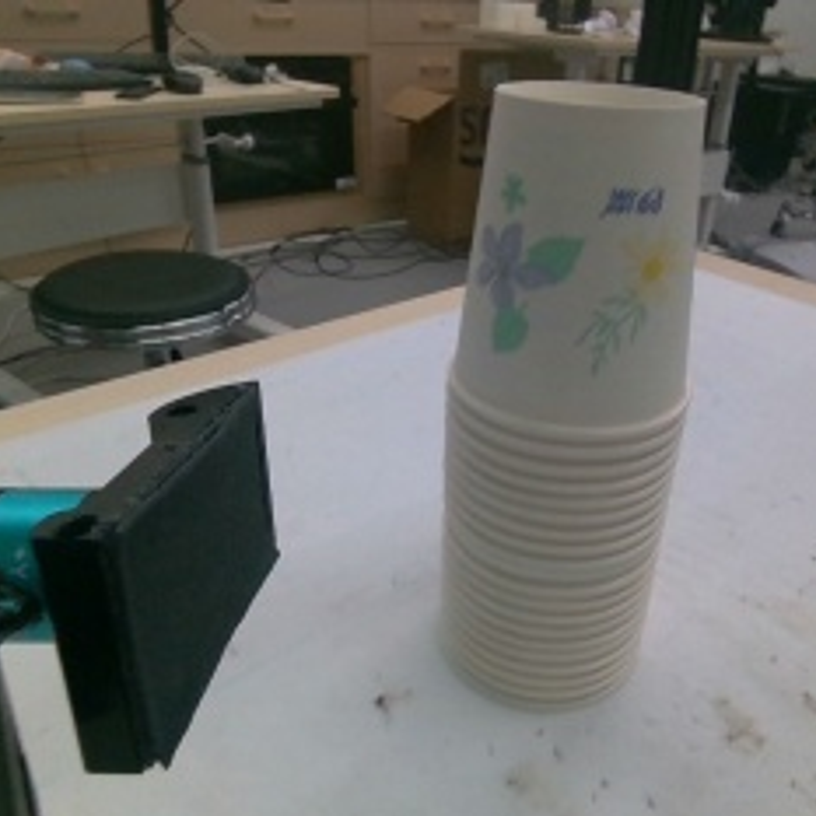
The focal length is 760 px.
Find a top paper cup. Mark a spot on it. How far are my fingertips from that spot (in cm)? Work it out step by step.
Where the fingertips would meet: pixel (552, 469), depth ~ 11.4 cm
Top paper cup: pixel (572, 351), depth ~ 19.1 cm
Forward = object depth - fingertip depth = 19.1 - 11.4 = 7.7 cm
Right of the fingertips ~ 1.2 cm
Down from the fingertips ~ -2.4 cm
Total distance = sqrt(forward**2 + right**2 + down**2) = sqrt(7.7**2 + 1.2**2 + (-2.4)**2) = 8.2 cm
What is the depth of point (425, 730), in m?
0.241
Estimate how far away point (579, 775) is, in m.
0.229
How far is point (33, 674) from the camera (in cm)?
25.1
